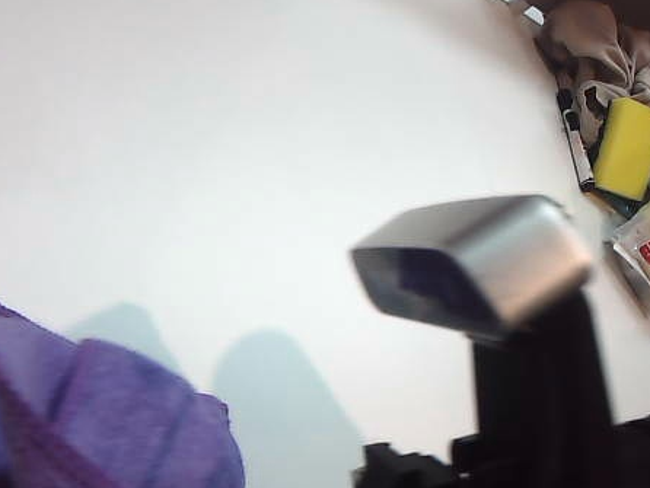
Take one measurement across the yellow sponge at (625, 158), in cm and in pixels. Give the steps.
Actual span ≈ 10.5 cm
Opposite edges: (615, 193), (641, 103)
Span in the image = √((641 − 615)² + (193 − 103)²) = 94 px
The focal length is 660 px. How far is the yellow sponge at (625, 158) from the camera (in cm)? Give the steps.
Distance from the camera = focal length × actual span / span in the image = 660 × 10.5 / 94 = 73.7 cm
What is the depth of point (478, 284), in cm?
14.5
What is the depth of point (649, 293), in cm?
76.9
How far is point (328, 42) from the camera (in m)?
0.502
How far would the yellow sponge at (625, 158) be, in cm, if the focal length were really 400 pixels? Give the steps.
Distance from the camera = focal length × actual span / span in the image = 400 × 10.5 / 94 = 44.7 cm
